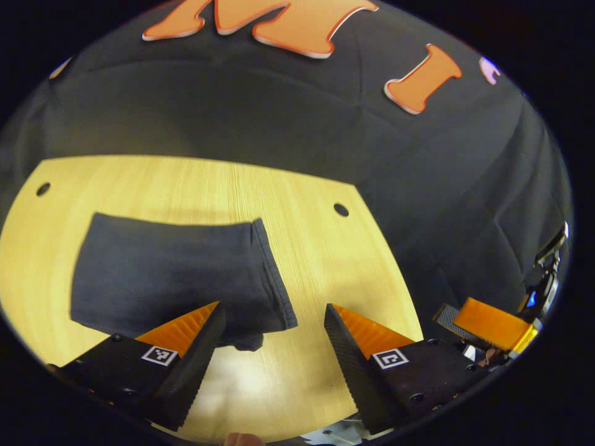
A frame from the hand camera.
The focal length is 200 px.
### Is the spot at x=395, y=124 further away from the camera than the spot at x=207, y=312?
yes

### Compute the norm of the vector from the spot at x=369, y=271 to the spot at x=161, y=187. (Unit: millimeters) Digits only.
498

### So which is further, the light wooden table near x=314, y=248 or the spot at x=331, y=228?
spot at x=331, y=228

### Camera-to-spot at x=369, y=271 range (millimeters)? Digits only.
404

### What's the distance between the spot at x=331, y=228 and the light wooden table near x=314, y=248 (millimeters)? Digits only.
84

